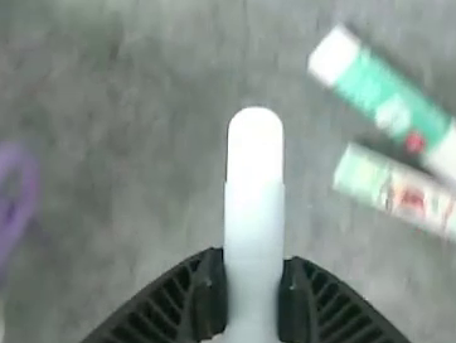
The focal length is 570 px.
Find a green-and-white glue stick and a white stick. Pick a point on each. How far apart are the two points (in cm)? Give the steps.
Green-and-white glue stick: at (454, 154), depth ~ 22.6 cm
White stick: at (255, 191), depth ~ 12.0 cm
Difference across the image ~ 7.3 cm
Depth difference = 22.6 - 12.0 = 10.6 cm
Total distance = sqrt(difference across the image**2 + depth difference**2) = sqrt(7.3**2 + 10.6**2) = 12.9 cm
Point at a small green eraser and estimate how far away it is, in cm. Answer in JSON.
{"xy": [384, 184], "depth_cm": 22.8}
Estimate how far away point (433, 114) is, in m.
0.22
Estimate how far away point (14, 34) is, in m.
0.23
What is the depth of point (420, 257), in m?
0.25
